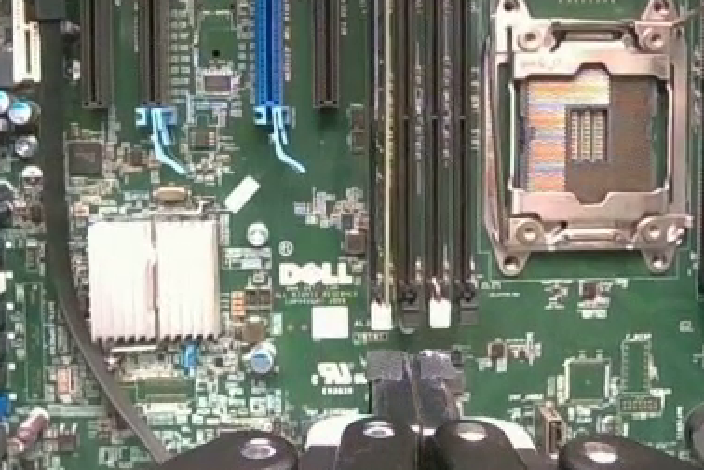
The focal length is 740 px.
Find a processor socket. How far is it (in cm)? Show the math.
Pixel: (585, 107)
Opposite edges: (584, 18), (586, 249)
Apparent size = √((586 - 584)² + (249 - 18)²) = 231 px
Real size ≈ 8.4 cm
Distance = focal length × real size / apparent size = 740 × 8.4 / 231 = 26.9 cm
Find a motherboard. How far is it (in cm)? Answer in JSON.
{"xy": [403, 97], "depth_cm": 26.6}
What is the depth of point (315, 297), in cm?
26.9
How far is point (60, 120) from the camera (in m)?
0.257
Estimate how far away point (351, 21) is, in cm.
26.6
